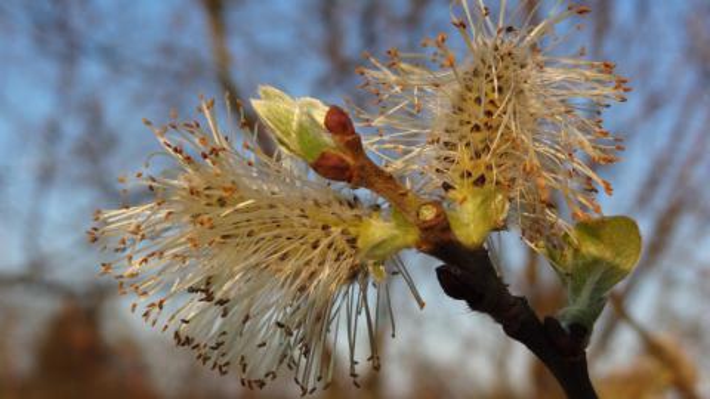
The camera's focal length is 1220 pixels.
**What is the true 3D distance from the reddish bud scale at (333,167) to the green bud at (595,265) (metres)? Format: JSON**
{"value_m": 0.03}

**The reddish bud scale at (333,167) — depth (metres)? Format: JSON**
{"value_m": 0.12}

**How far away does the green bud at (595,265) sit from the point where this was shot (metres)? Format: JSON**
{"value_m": 0.13}

